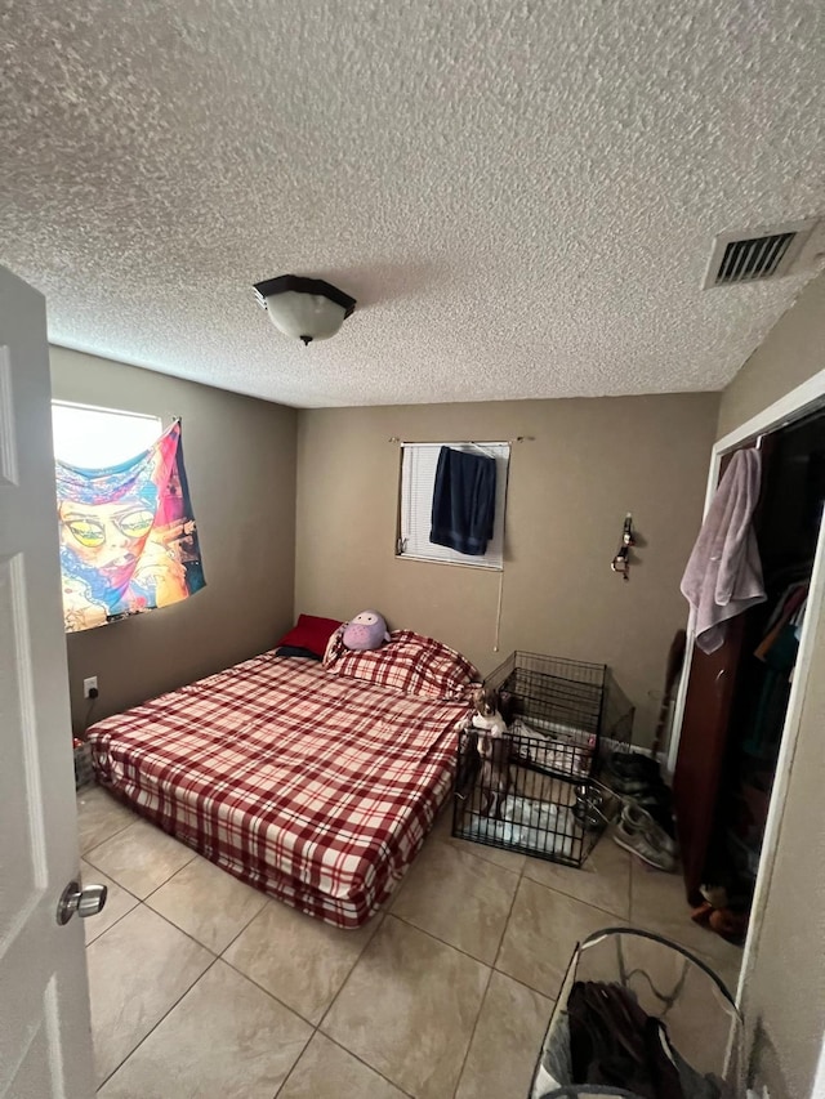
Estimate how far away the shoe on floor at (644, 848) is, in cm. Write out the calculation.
Edges: (615, 825), (675, 866)
True size ~ 34.7 cm
Size in pixels = sqrt((675 - 615)**2 + (866 - 825)**2) = 73 px
Focal length ~ 420 px
Depth = focal length * true size / size in pixels = 420 * 34.7 / 73 = 199.6 cm
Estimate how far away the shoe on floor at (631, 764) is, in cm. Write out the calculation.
Edges: (608, 763), (660, 768)
True size ~ 29.6 cm
Size in pixels = sqrt((660 - 608)**2 + (768 - 763)**2) = 52 px
Depth = focal length * true size / size in pixels = 420 * 29.6 / 52 = 239.1 cm
